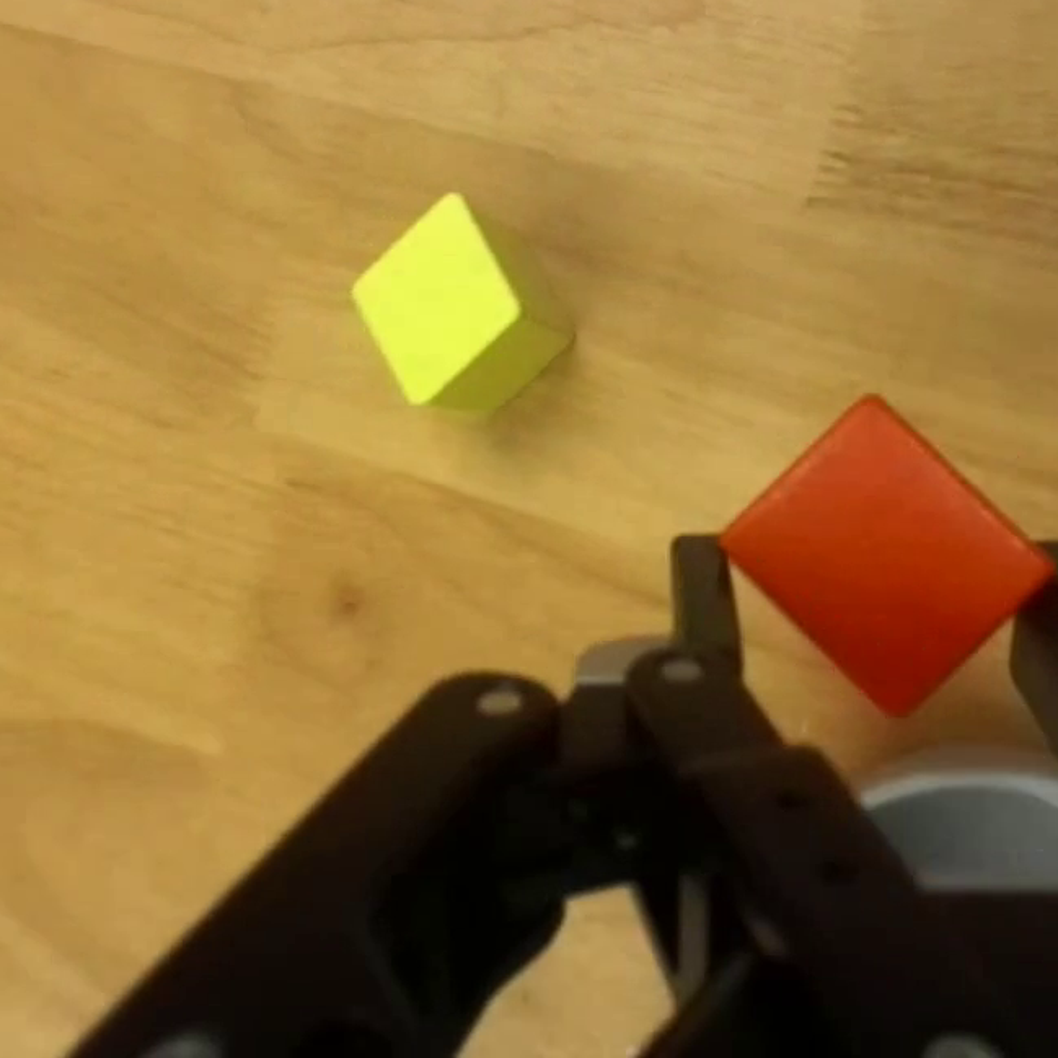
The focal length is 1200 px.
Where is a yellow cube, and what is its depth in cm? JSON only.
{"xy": [467, 321], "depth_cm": 22.6}
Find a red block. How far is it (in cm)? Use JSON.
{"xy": [872, 542], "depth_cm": 15.4}
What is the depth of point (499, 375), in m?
0.242
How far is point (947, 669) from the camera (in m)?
0.153
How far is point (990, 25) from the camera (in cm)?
23.8
